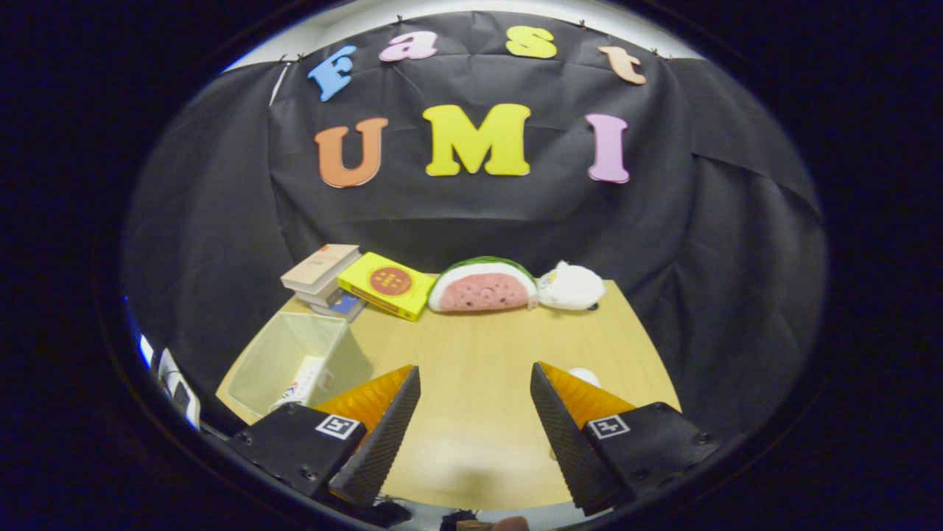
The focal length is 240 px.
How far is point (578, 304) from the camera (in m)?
0.588
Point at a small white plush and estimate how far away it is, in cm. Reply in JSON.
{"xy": [571, 288], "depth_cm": 59.7}
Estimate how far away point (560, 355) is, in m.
0.478
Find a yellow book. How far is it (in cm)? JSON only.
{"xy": [378, 279], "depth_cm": 63.8}
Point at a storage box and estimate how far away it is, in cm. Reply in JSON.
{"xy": [296, 336], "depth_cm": 41.7}
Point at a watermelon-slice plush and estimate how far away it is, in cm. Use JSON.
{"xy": [486, 282], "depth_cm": 60.6}
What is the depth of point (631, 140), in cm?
59.6
